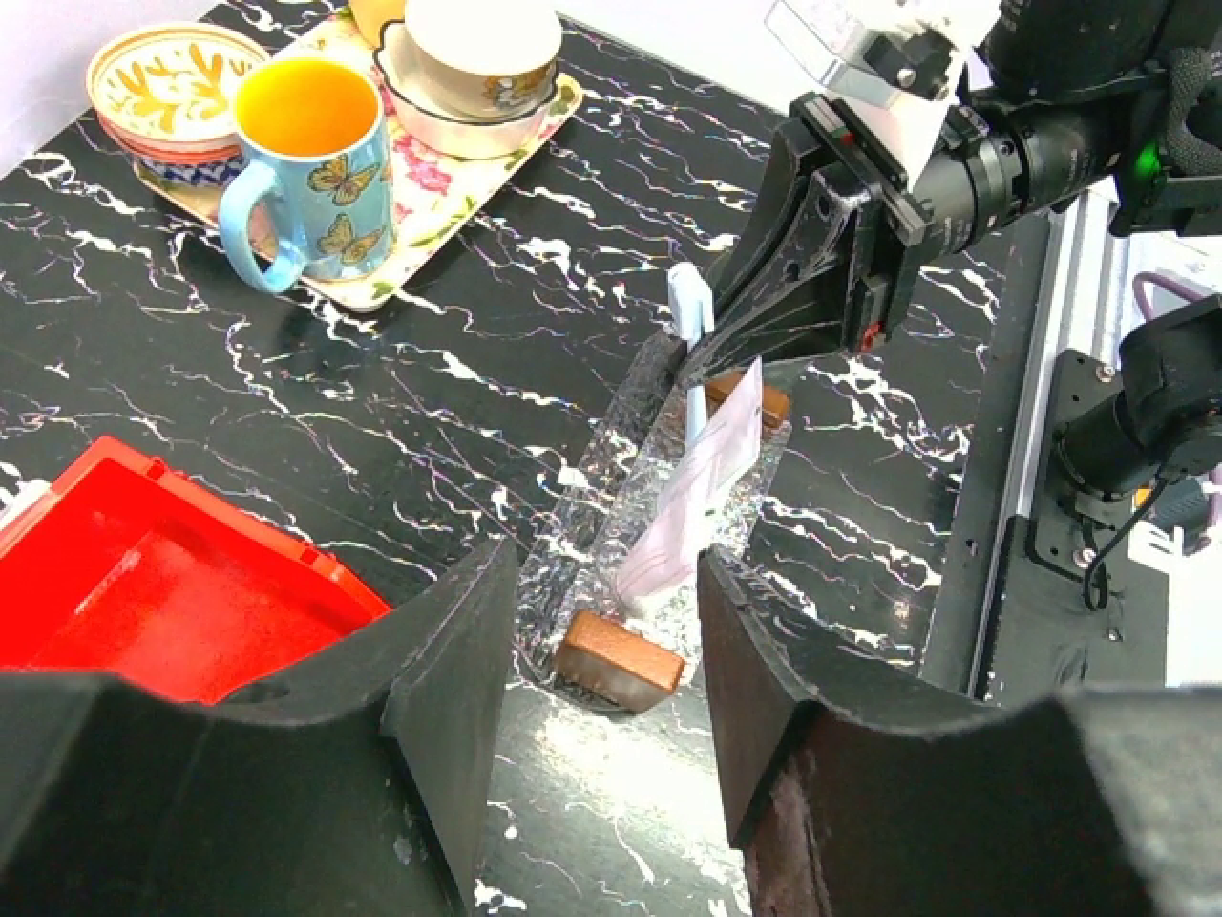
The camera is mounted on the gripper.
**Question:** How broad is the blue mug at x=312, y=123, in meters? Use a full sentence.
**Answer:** The blue mug at x=312, y=123 is approximately 0.087 meters in width.

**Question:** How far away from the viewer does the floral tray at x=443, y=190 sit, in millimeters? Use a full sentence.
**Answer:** The floral tray at x=443, y=190 appears at a camera distance of 567 millimeters.

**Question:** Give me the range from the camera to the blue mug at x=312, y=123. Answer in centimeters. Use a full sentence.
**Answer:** In this image, the depth of the blue mug at x=312, y=123 is roughly 46.8 centimeters.

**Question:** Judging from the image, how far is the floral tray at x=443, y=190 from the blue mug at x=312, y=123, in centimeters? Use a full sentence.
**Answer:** The direct distance between the floral tray at x=443, y=190 and the blue mug at x=312, y=123 works out to 11.7 centimeters.

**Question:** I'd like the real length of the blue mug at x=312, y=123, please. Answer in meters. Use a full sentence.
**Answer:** Physically, the blue mug at x=312, y=123 is about 0.129 meters in length.

